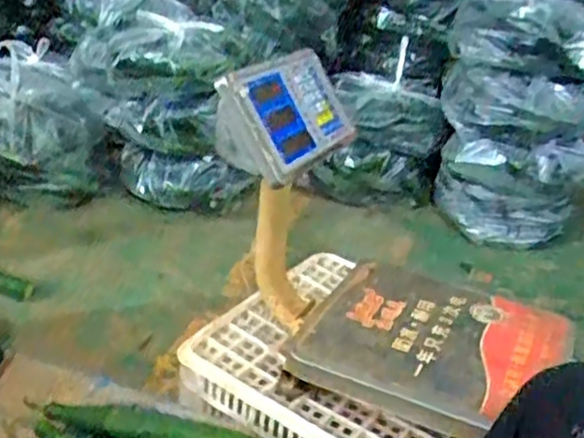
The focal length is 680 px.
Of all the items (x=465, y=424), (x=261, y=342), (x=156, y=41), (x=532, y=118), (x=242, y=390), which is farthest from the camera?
(x=532, y=118)

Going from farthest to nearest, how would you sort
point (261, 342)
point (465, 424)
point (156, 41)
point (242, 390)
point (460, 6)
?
1. point (460, 6)
2. point (156, 41)
3. point (261, 342)
4. point (242, 390)
5. point (465, 424)

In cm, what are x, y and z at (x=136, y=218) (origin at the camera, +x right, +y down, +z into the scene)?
(-39.8, -0.1, 174.8)

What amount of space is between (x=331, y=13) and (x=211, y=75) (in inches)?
19.18

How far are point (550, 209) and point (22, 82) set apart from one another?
1.381 metres

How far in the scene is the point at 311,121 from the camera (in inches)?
36.34

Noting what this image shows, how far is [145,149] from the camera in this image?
1.724m

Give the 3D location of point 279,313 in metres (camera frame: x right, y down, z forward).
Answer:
(-0.019, 0.140, 1.006)

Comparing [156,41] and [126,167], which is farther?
[126,167]

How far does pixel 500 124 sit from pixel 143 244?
969mm

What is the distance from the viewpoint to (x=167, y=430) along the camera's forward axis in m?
0.850

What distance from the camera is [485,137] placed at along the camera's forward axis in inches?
68.82

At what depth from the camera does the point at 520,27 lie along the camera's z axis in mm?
1667

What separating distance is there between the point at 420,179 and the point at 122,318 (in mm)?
958

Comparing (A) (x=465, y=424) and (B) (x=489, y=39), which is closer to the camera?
(A) (x=465, y=424)

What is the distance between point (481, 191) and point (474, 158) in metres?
0.087

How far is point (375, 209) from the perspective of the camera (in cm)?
198.3

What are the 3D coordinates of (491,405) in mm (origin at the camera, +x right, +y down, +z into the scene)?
(242, 226, 808)

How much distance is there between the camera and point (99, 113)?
2.049m

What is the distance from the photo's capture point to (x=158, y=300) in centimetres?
153.0

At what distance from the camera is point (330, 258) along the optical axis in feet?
4.169

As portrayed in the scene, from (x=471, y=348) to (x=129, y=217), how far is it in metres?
1.079

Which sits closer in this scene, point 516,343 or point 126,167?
point 516,343
